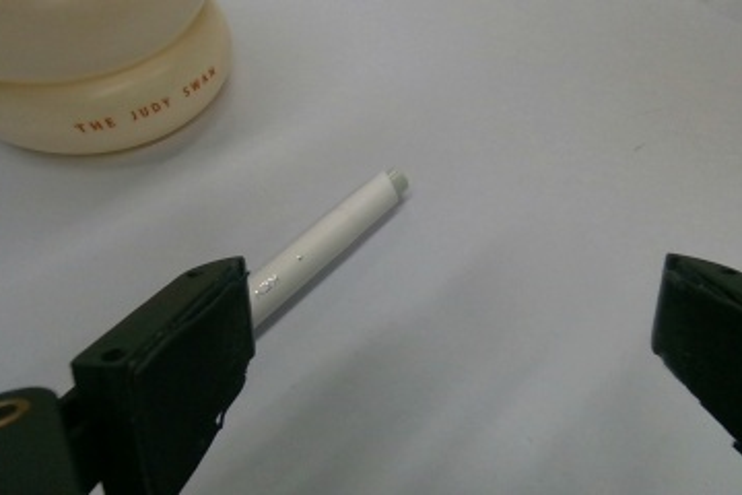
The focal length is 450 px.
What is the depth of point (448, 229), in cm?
16.9
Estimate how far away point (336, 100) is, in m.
0.200
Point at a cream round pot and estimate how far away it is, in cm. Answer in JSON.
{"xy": [97, 71], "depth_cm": 14.3}
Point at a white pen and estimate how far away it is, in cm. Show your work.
Pixel: (324, 242)
Edge pixels: (311, 230), (336, 259)
Size in the image = sqrt((336 - 311)^2 + (259 - 230)^2) = 38 px
Actual size: about 1.3 cm
Distance = focal length * actual size / size in the image = 450 * 1.3 / 38 = 15.4 cm
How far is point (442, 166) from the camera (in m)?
0.185
